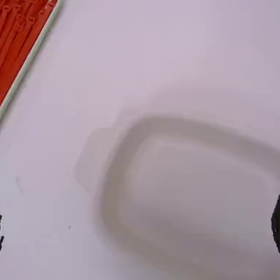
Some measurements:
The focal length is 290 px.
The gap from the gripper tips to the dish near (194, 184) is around 20.7 centimeters.
